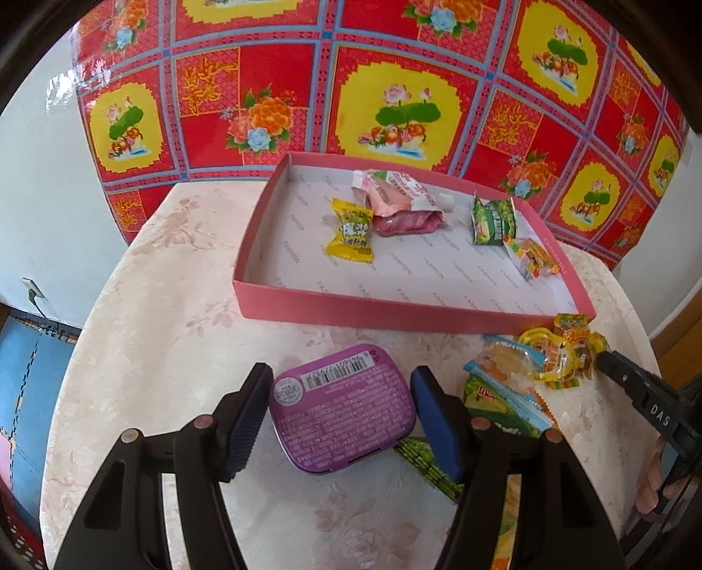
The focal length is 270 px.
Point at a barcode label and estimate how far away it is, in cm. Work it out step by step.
Position in the image: (356, 363)
Opposite edges: (304, 384), (372, 358)
Span in the image = √((372 − 304)² + (384 − 358)²) = 73 px
Physical span ≈ 3.1 cm
Depth = focal length × physical span ÷ span in the image = 270 × 3.1 ÷ 73 = 11.5 cm
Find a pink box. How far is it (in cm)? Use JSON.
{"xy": [437, 282], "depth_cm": 18.9}
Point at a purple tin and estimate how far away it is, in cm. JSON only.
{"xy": [345, 406], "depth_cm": 10.0}
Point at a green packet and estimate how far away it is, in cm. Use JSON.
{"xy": [493, 218], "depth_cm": 21.3}
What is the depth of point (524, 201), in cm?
24.9
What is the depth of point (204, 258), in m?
0.18
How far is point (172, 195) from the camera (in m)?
0.23
